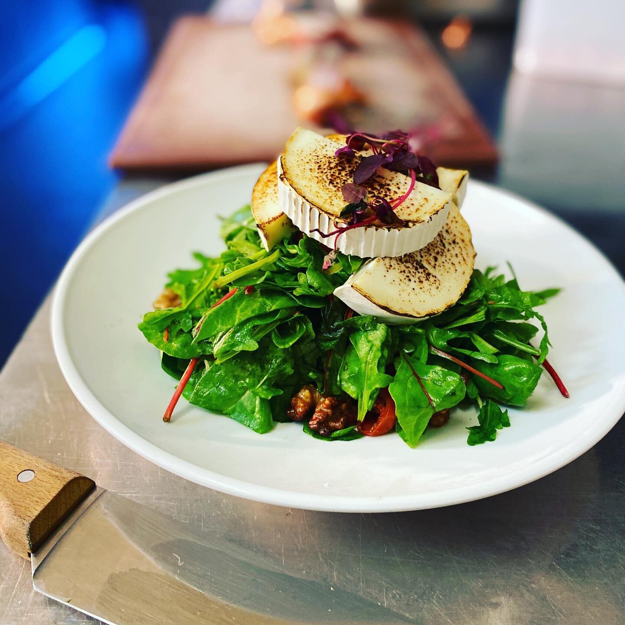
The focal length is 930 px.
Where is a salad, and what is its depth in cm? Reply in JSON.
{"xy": [351, 304], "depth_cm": 38.7}
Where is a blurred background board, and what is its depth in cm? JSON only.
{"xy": [292, 91], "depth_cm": 82.4}
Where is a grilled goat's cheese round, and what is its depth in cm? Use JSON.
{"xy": [327, 199], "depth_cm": 38.4}
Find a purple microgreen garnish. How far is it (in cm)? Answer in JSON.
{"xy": [368, 165], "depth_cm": 39.9}
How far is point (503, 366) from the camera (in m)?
0.387
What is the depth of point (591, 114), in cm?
85.3
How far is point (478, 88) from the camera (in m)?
0.914
